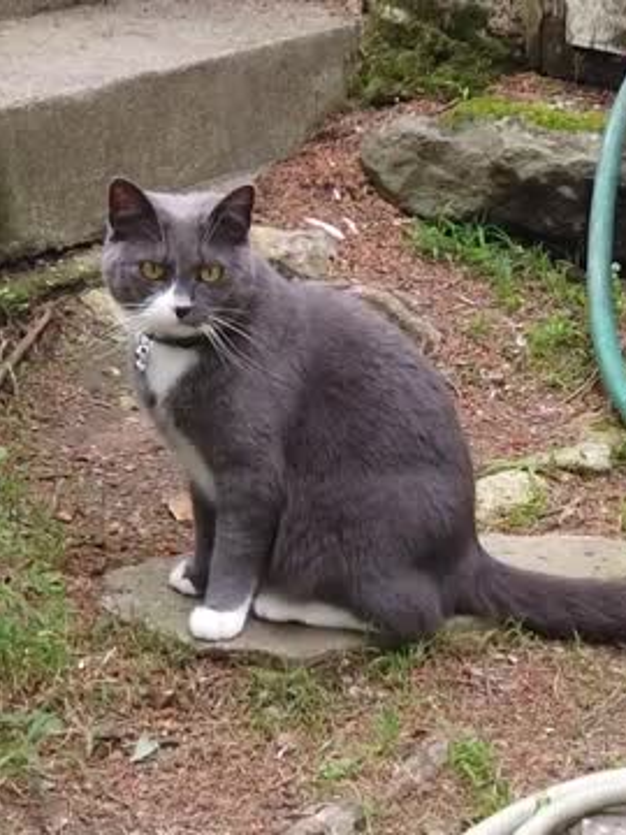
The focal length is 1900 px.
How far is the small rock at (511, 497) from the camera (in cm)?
358.0
